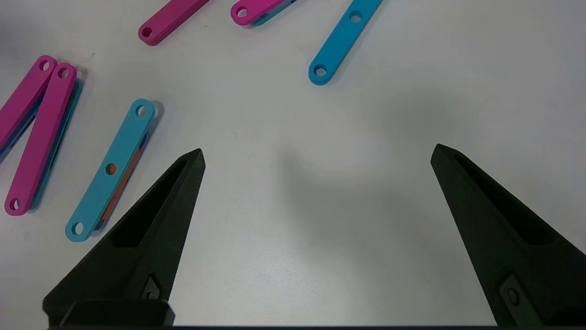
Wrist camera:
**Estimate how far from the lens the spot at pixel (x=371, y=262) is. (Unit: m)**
I'd estimate 0.201 m.

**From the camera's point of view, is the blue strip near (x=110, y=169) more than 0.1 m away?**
yes

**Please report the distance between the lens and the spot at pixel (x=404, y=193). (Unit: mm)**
Estimated at 206 mm.

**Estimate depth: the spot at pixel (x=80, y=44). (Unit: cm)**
Around 26.2 cm.

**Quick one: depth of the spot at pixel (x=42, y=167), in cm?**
Maybe 23.7 cm.

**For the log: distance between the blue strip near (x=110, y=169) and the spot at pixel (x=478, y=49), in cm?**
The distance is about 29.2 cm.

